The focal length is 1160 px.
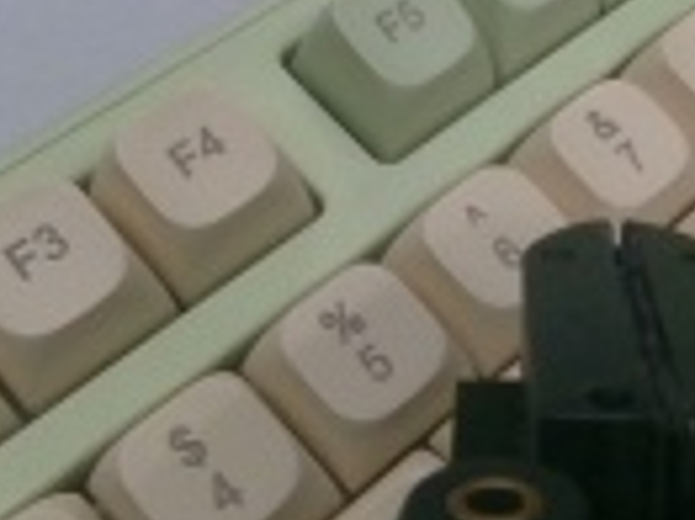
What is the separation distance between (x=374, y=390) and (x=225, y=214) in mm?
24

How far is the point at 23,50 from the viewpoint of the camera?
180 mm

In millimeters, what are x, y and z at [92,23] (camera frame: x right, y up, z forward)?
(-38, 36, 183)

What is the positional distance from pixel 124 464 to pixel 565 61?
7.1 cm

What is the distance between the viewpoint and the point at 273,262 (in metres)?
0.126

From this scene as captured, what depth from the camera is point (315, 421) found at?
113mm

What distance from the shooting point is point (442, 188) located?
0.434 feet

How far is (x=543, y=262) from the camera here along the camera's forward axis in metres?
0.102

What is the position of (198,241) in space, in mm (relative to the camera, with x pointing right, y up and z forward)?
(-15, 2, 121)

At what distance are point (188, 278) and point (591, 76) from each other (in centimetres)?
5.5

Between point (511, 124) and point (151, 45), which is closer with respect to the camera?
point (511, 124)

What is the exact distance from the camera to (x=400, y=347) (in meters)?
0.115

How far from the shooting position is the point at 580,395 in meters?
0.076

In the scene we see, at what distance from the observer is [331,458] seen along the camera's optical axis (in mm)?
113

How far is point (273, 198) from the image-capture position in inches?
4.90

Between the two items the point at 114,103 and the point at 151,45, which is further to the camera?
the point at 151,45

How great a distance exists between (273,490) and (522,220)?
0.039 m

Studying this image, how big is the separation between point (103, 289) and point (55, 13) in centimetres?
8.2

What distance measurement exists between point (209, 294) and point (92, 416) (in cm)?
1.7

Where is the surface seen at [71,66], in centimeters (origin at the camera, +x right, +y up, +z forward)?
(-4.1, 2.9, 17.9)
